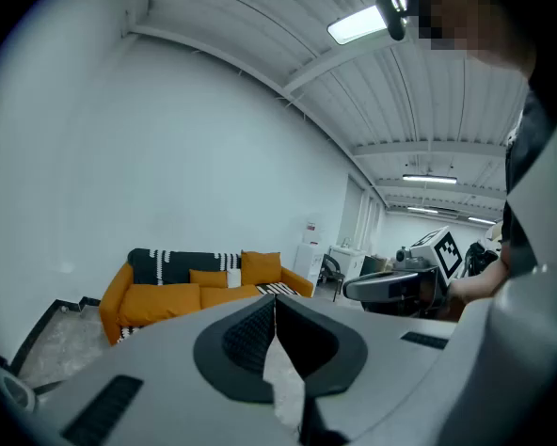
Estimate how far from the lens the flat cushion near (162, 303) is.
Somewhere near 60.8 centimeters.

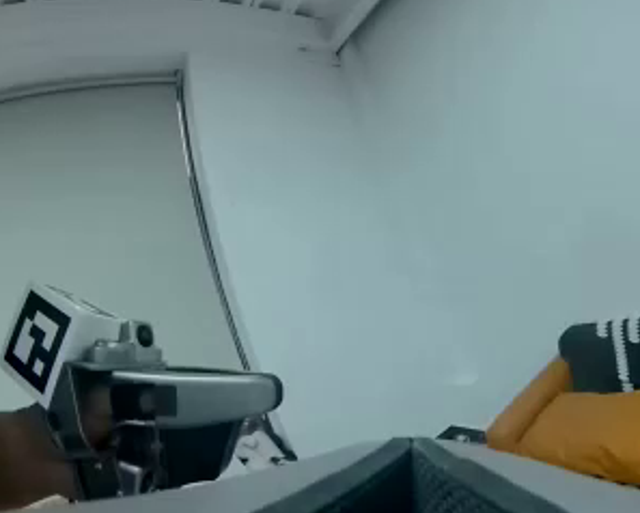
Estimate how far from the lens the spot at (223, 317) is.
Somewhere near 169.0 centimeters.

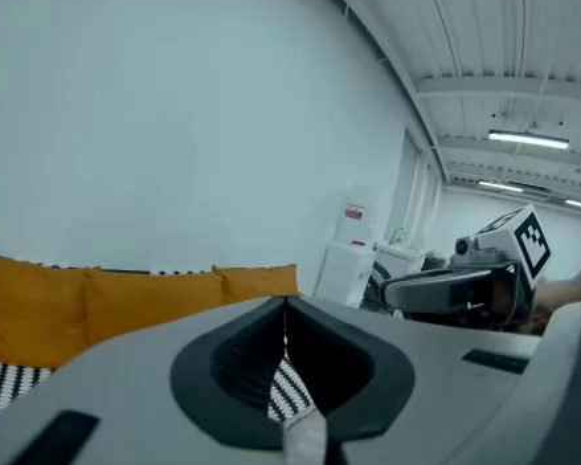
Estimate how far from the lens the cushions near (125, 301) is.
Somewhere near 56.1 centimeters.

